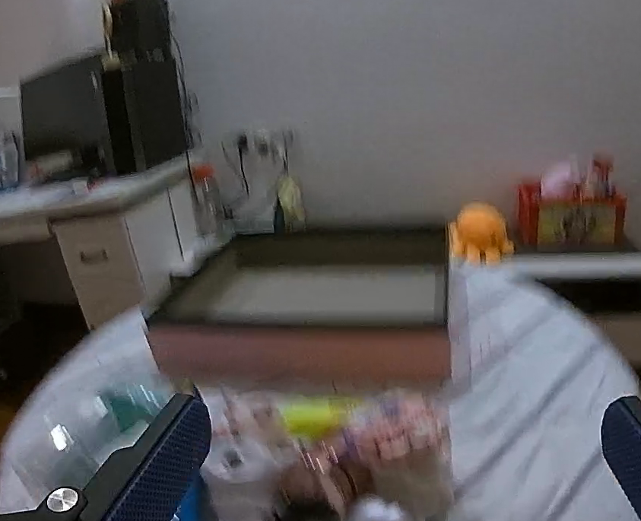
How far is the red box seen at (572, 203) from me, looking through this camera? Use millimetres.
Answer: 1197 millimetres
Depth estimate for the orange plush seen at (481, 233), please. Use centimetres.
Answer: 122 centimetres
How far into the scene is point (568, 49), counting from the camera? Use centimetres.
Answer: 120 centimetres
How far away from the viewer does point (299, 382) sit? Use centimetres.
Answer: 39 centimetres
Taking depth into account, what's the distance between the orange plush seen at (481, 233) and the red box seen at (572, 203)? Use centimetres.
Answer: 30 centimetres
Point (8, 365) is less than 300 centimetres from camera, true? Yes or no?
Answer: yes
